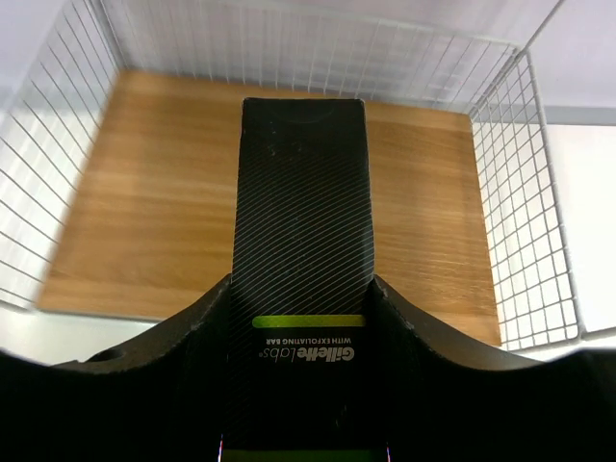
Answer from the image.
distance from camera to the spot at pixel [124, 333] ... 23 centimetres
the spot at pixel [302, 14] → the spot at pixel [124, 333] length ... 24 centimetres
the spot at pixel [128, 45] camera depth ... 28 centimetres
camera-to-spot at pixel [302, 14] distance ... 26 centimetres
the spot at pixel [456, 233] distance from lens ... 27 centimetres
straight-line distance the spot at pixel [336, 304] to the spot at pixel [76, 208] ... 21 centimetres
